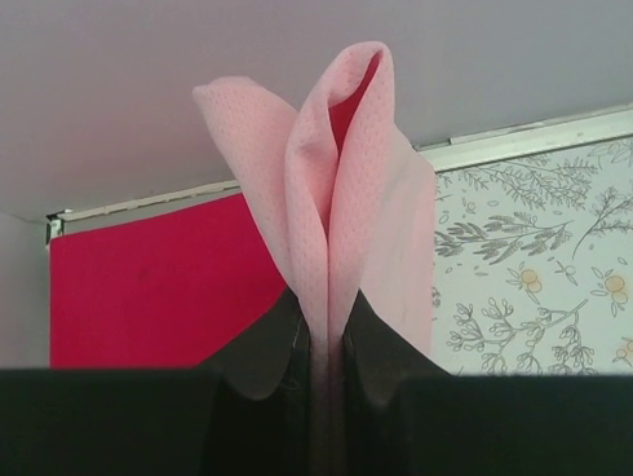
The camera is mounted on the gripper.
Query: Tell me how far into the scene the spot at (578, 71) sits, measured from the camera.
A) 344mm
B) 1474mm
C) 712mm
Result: A
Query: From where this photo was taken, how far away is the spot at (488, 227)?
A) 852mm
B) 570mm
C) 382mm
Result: C
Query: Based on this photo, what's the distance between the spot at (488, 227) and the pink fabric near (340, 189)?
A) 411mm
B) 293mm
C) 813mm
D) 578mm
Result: B
